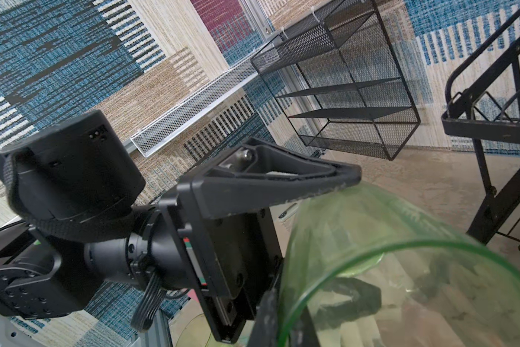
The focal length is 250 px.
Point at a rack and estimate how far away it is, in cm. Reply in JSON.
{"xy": [328, 67], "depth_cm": 70.7}
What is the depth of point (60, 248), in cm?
17.7
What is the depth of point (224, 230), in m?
0.143
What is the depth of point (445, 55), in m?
0.490
